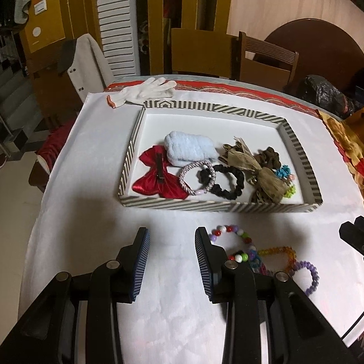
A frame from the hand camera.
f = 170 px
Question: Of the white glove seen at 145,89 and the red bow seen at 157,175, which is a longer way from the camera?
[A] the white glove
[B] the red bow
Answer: [A] the white glove

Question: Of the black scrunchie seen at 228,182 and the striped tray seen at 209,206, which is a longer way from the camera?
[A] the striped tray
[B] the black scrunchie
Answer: [B] the black scrunchie

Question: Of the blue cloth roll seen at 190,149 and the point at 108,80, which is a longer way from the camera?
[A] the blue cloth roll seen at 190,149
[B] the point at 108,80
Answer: [B] the point at 108,80

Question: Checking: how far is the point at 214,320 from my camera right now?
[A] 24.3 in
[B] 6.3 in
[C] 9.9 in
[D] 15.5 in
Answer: [B] 6.3 in

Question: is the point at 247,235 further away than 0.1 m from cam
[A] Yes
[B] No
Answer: [A] Yes

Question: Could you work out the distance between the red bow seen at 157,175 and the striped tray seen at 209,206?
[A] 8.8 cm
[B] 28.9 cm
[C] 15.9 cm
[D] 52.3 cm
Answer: [A] 8.8 cm

